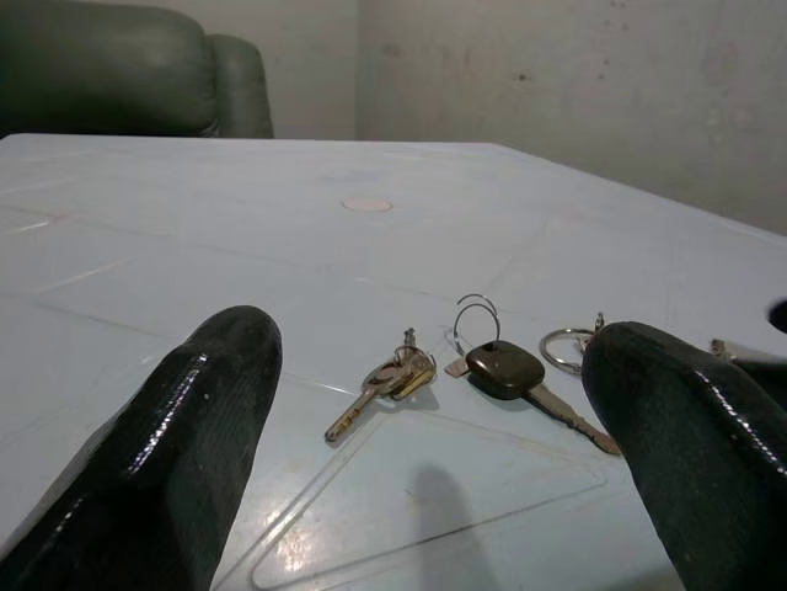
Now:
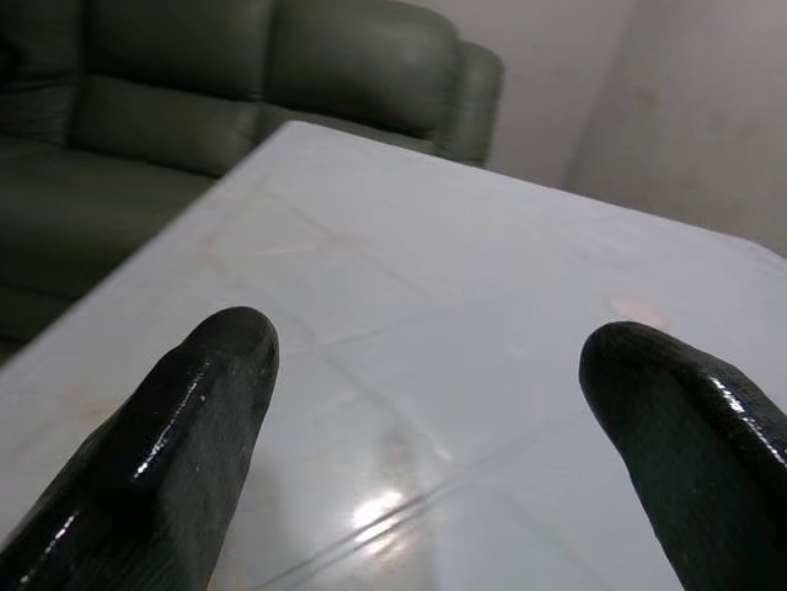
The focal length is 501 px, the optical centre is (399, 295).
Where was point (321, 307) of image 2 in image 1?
[33, 268]
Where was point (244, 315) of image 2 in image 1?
on the gripper
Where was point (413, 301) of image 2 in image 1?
[145, 243]
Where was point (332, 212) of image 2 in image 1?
[59, 198]
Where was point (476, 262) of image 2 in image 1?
[220, 204]
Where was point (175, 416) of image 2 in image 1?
on the gripper
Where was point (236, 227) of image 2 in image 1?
out of view
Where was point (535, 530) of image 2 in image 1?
hidden
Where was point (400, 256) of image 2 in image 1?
[135, 216]
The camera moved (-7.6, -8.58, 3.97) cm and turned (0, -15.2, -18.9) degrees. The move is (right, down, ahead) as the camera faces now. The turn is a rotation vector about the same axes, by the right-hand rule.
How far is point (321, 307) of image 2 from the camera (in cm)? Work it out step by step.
In image 1: (33, 268)
Lens distortion: small
Corrected for the turn = (33, 268) rotated by (0, 15.2, 18.9) degrees = (229, 190)
Parallax in y = 190 - 307 = -117 px
Pixels from centre = 190 - 295 = -105 px
Depth = (focal length × move down - pixels from centre × move ahead) / parallax = (501 × (-8.58) - (-105) × 3.97) / (-117) = (-4298.58 - (-416.85)) / (-117) = -3881.73 / (-117) = 33.2 cm
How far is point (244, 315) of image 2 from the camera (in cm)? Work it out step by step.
In image 1: it moves with the camera, so can't triangulate
Depth ≈ 9.3 cm
